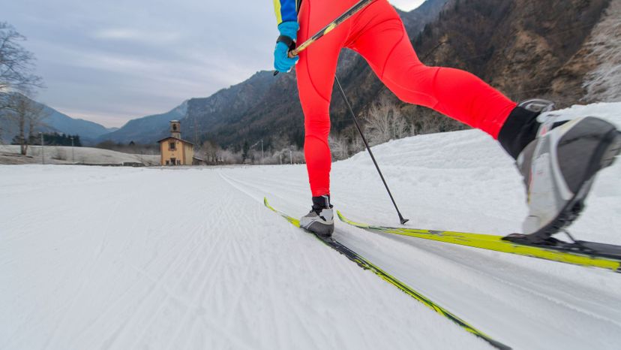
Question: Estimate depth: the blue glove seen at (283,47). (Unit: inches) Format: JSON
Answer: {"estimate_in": 48.0}

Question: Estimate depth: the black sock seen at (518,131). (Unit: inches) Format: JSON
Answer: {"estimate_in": 30.6}

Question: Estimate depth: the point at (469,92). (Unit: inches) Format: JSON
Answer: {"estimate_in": 34.4}

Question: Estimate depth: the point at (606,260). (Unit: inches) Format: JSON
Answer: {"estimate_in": 24.9}

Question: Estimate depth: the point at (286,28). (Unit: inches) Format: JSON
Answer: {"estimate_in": 48.2}

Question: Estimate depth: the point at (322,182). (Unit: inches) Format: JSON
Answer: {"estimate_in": 50.0}

